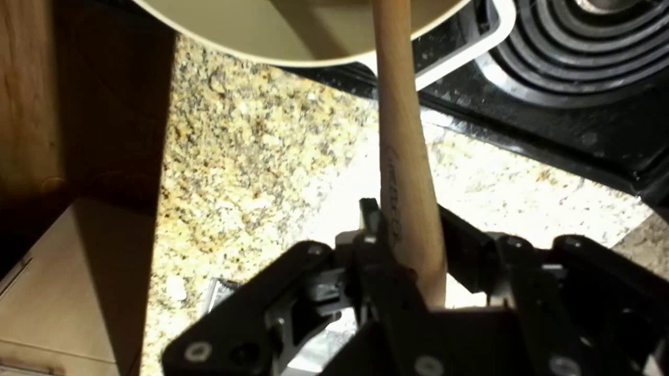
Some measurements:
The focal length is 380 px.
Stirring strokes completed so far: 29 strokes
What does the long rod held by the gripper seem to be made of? Light-colored wood
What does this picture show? A black gripper holds a wooden handle over a speckled countertop, with a light-colored pot and a black coil stove nearby.
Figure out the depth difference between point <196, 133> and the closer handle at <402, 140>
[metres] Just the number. 0.30
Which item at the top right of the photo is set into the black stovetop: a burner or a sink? Burner
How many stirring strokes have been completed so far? So far, 29 strokes have been completed.
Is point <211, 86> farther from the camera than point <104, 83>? No.
